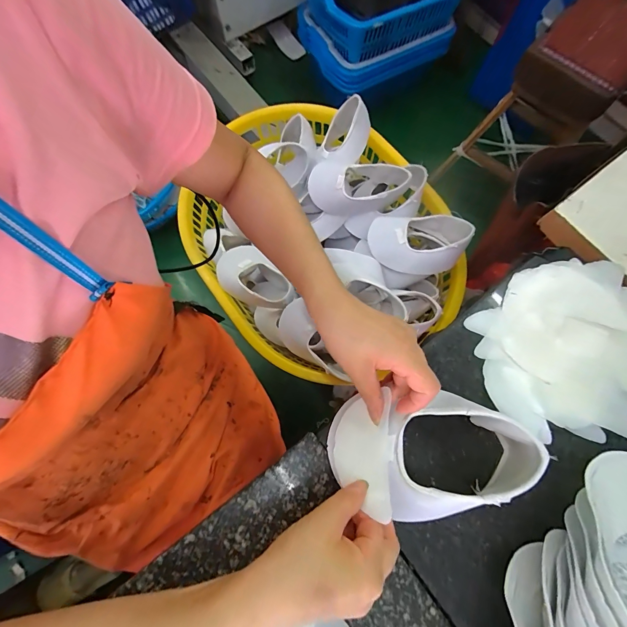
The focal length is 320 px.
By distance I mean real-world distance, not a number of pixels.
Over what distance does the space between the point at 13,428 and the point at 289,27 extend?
1.900 metres

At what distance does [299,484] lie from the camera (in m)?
0.299

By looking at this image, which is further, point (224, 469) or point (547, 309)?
point (224, 469)

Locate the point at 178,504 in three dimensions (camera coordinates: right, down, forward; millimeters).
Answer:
(-175, 247, 415)

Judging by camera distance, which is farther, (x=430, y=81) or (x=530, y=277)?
(x=430, y=81)

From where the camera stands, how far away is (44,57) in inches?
6.36

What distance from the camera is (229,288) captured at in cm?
61.9

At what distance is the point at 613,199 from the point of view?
1.338 ft

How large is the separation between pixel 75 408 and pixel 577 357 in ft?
1.493

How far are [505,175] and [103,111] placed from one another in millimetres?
1267

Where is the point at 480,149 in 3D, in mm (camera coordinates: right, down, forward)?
(598, -585, 1142)

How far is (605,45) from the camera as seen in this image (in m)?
0.736

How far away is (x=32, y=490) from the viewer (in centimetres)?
34.4

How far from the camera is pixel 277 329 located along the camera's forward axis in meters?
0.617

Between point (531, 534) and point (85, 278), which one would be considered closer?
point (85, 278)

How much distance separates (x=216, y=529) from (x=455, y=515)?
0.718 ft

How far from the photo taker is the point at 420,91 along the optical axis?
4.144 feet

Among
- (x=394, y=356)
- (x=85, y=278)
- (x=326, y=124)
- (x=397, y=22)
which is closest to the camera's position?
(x=85, y=278)

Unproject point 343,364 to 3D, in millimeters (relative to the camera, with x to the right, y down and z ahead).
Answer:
(27, 45, 282)

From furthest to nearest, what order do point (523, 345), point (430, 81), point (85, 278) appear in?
point (430, 81) > point (523, 345) > point (85, 278)

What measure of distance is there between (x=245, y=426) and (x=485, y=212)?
126.8 cm

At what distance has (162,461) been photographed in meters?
0.417

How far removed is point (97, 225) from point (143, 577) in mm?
293
